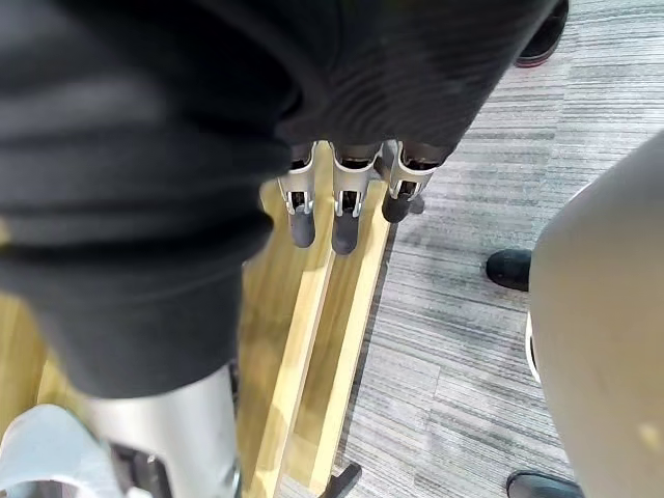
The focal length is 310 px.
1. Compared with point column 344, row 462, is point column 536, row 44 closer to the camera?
Yes.
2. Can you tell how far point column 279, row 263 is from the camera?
37.4 cm.
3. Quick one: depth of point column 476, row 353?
51.7 cm.
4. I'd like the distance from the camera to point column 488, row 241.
52.4 cm.
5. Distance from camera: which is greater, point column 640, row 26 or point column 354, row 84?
Point column 640, row 26.
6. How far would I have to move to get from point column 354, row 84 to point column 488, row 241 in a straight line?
53.6 cm.
